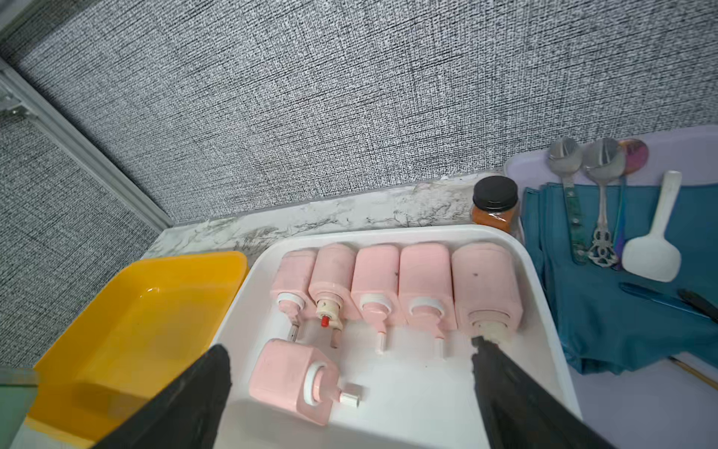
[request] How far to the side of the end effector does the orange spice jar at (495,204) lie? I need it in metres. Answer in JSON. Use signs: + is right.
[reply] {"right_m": 0.154}
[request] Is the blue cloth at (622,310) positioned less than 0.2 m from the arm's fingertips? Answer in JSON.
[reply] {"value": false}
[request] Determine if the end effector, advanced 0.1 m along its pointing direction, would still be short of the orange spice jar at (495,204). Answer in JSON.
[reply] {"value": true}
